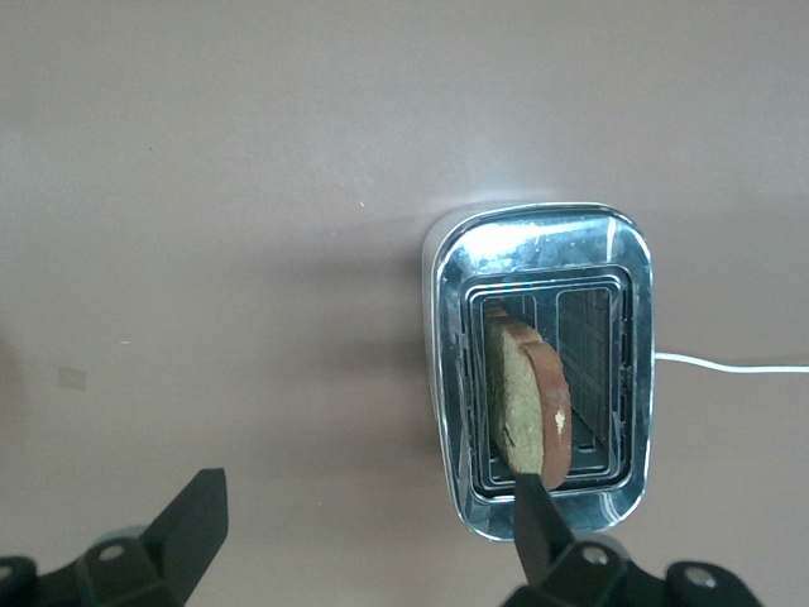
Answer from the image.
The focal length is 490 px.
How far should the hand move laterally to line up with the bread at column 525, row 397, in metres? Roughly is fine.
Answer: 0.09 m right to line up with the bread at column 525, row 397.
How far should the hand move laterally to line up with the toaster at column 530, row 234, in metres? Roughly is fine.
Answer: 0.09 m right to line up with the toaster at column 530, row 234.
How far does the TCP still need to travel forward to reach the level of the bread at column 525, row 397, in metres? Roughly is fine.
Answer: The bread at column 525, row 397 is 0.15 m ahead.
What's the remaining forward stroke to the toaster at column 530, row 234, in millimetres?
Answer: That'd be 169 mm.
